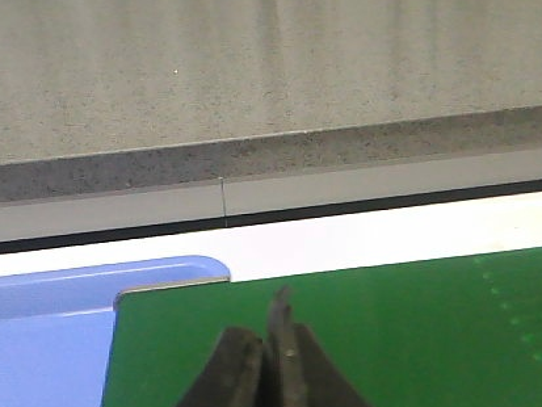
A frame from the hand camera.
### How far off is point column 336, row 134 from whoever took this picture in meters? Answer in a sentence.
Its depth is about 0.575 metres.

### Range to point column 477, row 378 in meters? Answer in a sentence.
It's about 0.353 metres away.

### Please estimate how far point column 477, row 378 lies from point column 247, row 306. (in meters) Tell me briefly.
About 0.145 metres apart.

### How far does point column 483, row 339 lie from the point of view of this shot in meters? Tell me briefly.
Somewhere near 0.377 metres.

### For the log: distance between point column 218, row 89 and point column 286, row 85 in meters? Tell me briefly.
roughly 0.070 metres

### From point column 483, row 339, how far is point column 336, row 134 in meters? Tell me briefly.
Around 0.251 metres.

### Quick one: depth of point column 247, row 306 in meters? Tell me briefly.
Roughly 0.415 metres.

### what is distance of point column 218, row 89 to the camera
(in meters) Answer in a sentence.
I'd estimate 0.662 metres.

